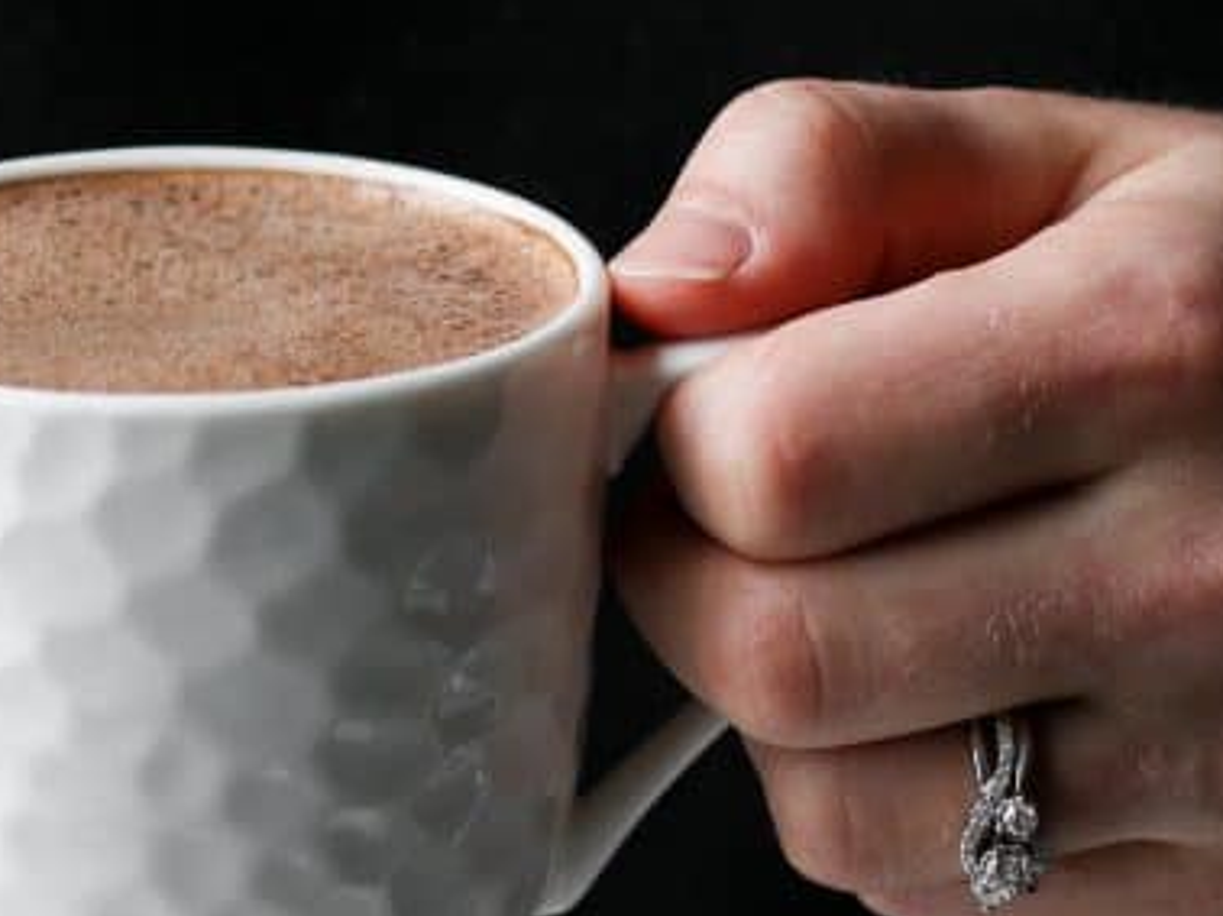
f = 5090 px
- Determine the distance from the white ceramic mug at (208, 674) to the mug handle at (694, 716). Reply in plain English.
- Just about 7.2 cm.
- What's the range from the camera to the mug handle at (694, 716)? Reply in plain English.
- 54.5 cm.
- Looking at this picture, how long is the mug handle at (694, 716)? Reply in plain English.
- I'd say 6.1 cm.
